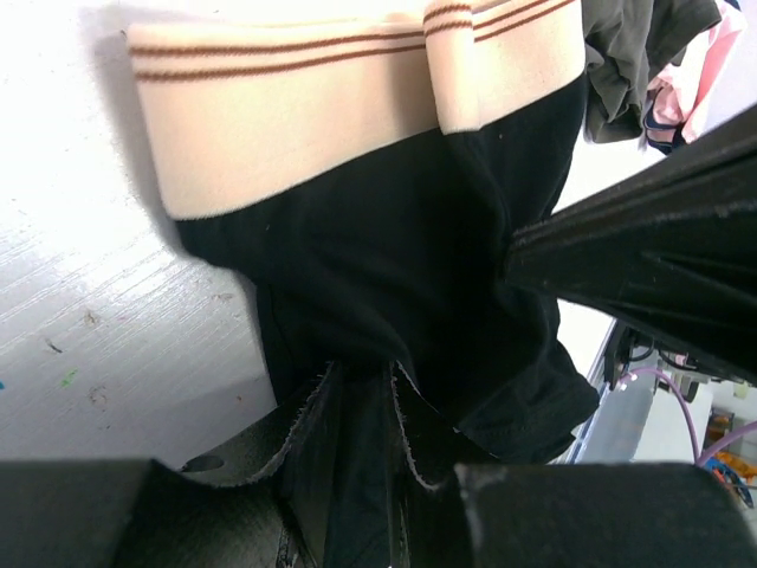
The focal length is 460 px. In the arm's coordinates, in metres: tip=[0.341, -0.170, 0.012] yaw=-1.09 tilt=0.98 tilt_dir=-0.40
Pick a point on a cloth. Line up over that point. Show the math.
Cloth: at (681, 89)
Spot straight below the gripper: (360, 364)
Error right in the picture ≈ 0.424 m
Error up in the picture ≈ 0.125 m
Picture right, in the arm's axes = (cos(yaw), sin(yaw)) = (cos(-1.09), sin(-1.09)) = (0.462, -0.887)
Picture up, in the arm's axes = (-sin(yaw), cos(yaw)) = (0.887, 0.462)
Move = error right × picture right + error up × picture up = 0.424 × (0.462, -0.887) + 0.125 × (0.887, 0.462) = (0.307, -0.318) m
Goal = tip + move = (0.341, -0.170) + (0.307, -0.318) = (0.648, -0.488) m
Length of the move = √(0.307² + (-0.318)²) = 0.442 m
Lined up before moving (within 0.02 m)? 0.442 ≥ 0.02, so no
